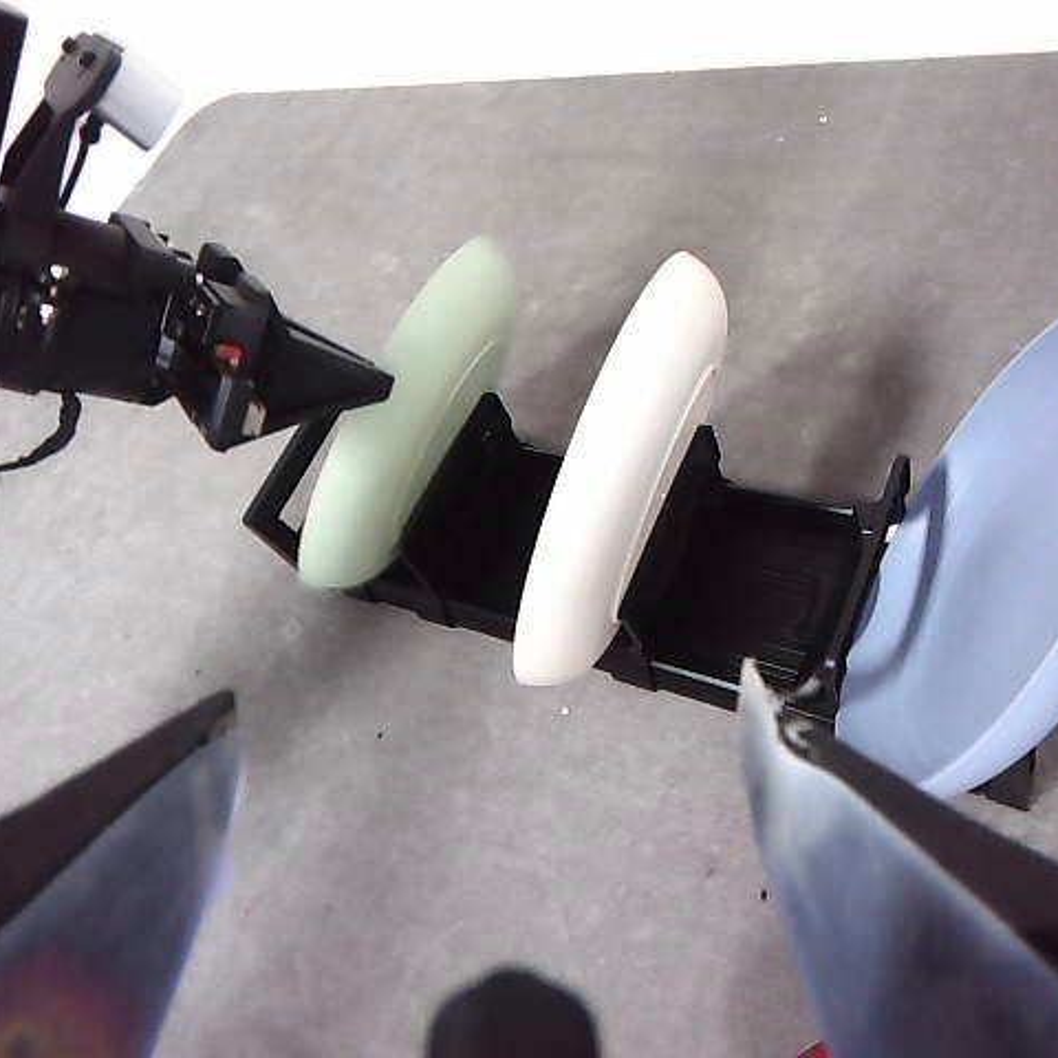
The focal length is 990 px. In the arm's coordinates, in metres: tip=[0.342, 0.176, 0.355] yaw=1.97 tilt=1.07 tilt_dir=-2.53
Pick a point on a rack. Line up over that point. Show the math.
Rack: pixel (746, 583)
Spot straight below the gripper: below the image
Error right in the image ≈ 0.016 m
Error up in the image ≈ 0.217 m
Image right, in the arm's axes = (cos(yaw), sin(yaw)) = (cos(1.97), sin(1.97)) = (-0.389, 0.921)
Image up, in the arm's axes = (-sin(yaw), cos(yaw)) = (-0.921, -0.389)
Move = error right × image right + error up × image up = 0.016 × (-0.389, 0.921) + 0.217 × (-0.921, -0.389) = (-0.206, -0.070) m
Goal = tip + move = (0.342, 0.176) + (-0.206, -0.070) = (0.136, 0.106) m
Distance to move = √((-0.206)² + (-0.070)²) = 0.218 m
Lined up before the move (within 0.02 m)? 0.218 ≥ 0.02, so no
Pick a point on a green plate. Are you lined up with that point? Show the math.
Green plate: pixel (417, 419)
Spot straight below the gripper: below the image
Error right in the image ≈ -0.104 m
Error up in the image ≈ 0.246 m
Image right, in the arm's axes = (cos(yaw), sin(yaw)) = (cos(1.97), sin(1.97)) = (-0.389, 0.921)
Image up, in the arm's axes = (-sin(yaw), cos(yaw)) = (-0.921, -0.389)
Move = error right × image right + error up × image up = -0.104 × (-0.389, 0.921) + 0.246 × (-0.921, -0.389) = (-0.186, -0.191) m
Goal = tip + move = (0.342, 0.176) + (-0.186, -0.191) = (0.156, -0.015) m
Distance to move = √((-0.186)² + (-0.191)²) = 0.267 m
Lined up (within 0.02 m)? 0.267 ≥ 0.02, so no
